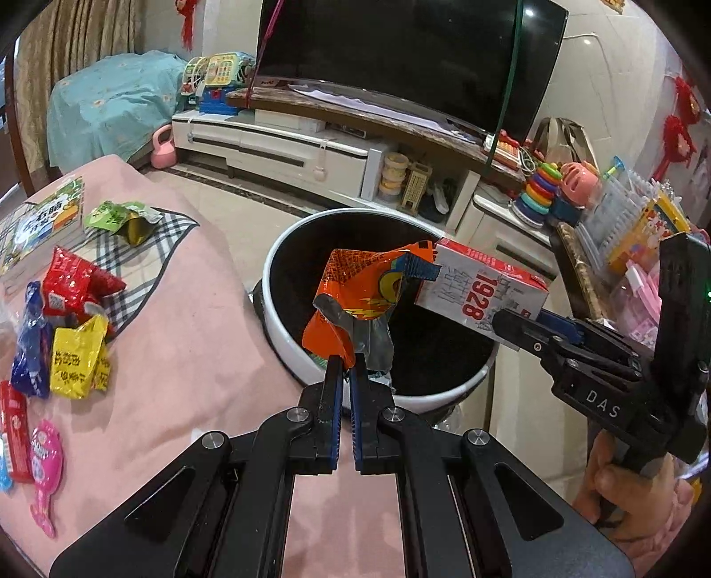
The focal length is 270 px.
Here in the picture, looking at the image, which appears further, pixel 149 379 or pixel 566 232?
pixel 566 232

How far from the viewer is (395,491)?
139 mm

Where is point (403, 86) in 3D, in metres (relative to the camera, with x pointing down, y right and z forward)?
(-0.793, 0.235, 0.817)

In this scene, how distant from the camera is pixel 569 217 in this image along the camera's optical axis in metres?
0.67

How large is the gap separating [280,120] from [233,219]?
0.45m

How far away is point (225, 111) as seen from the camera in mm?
1029

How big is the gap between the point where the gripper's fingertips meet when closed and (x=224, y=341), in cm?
10.0

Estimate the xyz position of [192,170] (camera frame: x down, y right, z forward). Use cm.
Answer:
(-67.4, -82.3, 124.6)

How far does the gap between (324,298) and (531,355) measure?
0.76m

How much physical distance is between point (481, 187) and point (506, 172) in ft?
0.43

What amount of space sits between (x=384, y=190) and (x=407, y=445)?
104.8 centimetres

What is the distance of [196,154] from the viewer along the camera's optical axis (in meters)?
1.24

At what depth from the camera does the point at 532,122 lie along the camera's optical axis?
66.1cm

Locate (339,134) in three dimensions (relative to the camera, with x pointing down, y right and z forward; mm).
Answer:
(-628, -9, 967)

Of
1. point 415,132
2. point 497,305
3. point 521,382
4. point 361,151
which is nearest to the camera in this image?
point 497,305

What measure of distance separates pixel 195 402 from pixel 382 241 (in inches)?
9.31

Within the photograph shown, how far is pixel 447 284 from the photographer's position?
167 mm

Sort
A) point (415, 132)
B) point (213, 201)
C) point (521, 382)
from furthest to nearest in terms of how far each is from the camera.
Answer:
1. point (213, 201)
2. point (415, 132)
3. point (521, 382)

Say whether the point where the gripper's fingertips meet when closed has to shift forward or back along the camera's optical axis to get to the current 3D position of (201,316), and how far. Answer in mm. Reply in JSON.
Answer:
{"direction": "forward", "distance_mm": 65}

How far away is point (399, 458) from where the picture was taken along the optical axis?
0.213 feet

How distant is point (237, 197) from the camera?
112.2 centimetres

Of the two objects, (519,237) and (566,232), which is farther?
(519,237)

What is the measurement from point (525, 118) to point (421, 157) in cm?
46.3

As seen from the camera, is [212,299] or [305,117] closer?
[212,299]

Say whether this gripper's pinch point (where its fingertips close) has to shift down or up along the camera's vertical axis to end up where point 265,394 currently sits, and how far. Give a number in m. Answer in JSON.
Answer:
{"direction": "down", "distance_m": 0.030}

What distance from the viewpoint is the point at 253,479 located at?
0.05 meters

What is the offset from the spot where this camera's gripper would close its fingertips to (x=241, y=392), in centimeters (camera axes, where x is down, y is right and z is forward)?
(3.0, -6.6, 3.3)
